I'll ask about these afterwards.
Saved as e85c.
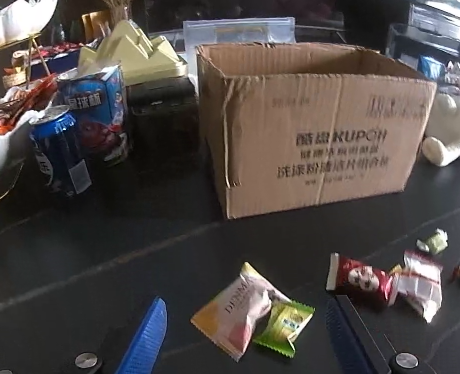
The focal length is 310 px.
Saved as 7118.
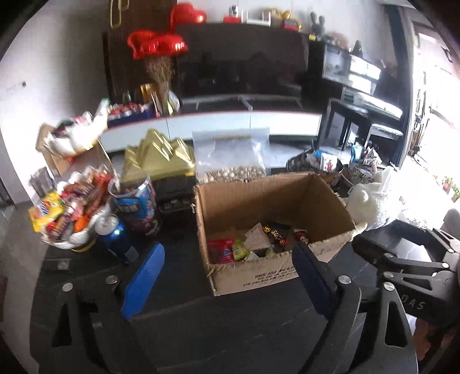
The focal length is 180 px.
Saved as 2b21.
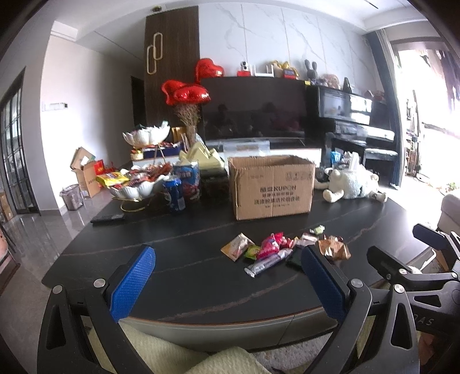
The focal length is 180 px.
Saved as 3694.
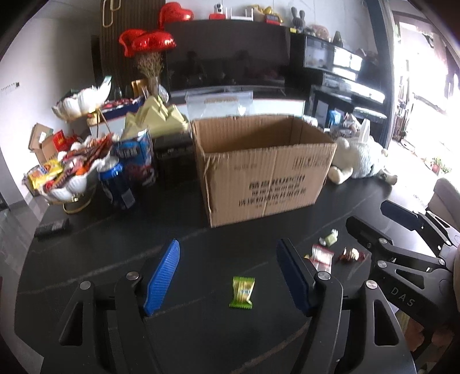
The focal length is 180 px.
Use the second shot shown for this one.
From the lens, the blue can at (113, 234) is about 10.7 inches away.
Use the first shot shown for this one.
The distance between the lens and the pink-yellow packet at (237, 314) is 8.2 inches.
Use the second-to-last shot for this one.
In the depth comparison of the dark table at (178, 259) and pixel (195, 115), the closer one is the dark table at (178, 259).
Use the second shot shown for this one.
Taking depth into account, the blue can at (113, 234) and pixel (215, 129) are 46.8 inches apart.
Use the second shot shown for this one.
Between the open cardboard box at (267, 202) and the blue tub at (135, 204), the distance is 10.4 inches.
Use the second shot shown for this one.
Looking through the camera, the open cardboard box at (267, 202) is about 13.6 inches away.
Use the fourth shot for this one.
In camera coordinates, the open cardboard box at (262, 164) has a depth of 9.6 inches.
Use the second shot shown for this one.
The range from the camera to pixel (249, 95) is 55.4 inches.
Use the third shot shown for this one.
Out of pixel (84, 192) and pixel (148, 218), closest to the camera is pixel (148, 218).
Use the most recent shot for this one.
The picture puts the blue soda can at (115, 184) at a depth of 11.8 inches.
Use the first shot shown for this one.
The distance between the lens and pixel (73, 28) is 54.2 inches.
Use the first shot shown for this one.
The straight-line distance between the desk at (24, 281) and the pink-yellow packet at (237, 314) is 8.6 inches.
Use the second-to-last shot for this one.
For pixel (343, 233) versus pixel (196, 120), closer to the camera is pixel (343, 233).
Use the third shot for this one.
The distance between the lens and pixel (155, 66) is 58.0 inches.
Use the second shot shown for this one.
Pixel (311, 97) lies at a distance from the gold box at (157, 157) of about 65.4 inches.
